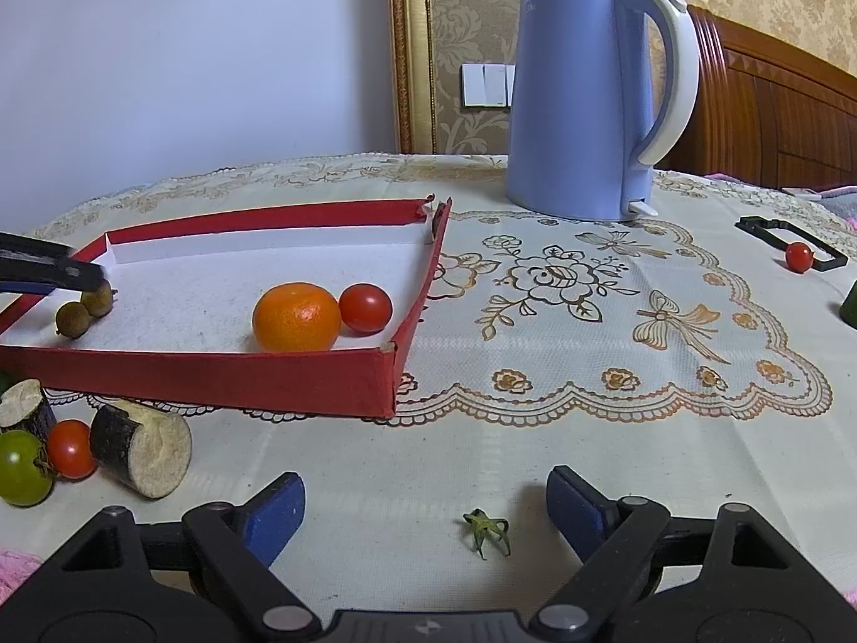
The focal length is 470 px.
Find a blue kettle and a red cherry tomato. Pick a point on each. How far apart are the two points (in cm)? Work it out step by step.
Blue kettle: pixel (589, 106), depth ≈ 33.4 cm
Red cherry tomato: pixel (366, 308), depth ≈ 23.1 cm
Gap in the image plane ≈ 25.3 cm
Depth gap = 33.4 - 23.1 = 10.3 cm
Total distance = √(gap in the image plane² + depth gap²) = √(25.3² + 10.3²) = 27.3 cm
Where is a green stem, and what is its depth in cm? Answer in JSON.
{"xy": [485, 530], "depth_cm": 14.8}
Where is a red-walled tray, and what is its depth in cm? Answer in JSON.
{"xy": [212, 383], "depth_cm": 19.1}
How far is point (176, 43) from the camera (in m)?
0.727
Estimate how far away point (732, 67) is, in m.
0.725
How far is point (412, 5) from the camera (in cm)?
67.7
